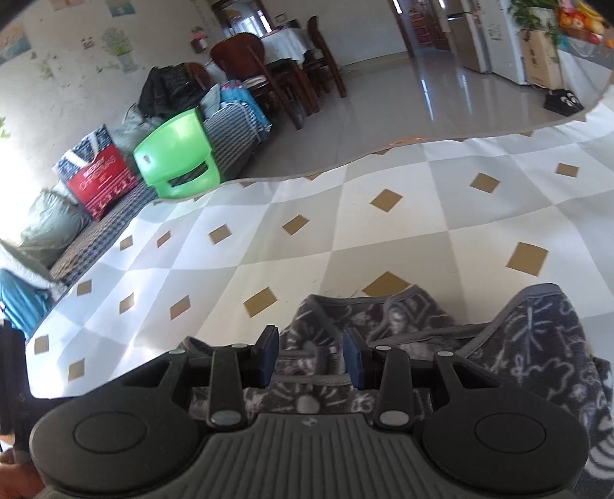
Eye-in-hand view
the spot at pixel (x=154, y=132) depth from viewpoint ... 27.7 inches.
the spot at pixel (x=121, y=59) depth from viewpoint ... 49.9 inches.
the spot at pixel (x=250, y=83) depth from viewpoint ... 64.0 inches.
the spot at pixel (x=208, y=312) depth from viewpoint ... 16.2 inches.
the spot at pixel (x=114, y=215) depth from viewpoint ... 29.6 inches.
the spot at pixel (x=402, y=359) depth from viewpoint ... 3.4 inches.
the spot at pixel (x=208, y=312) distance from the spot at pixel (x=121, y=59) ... 82.5 inches.
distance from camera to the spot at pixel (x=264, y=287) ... 16.0 inches.
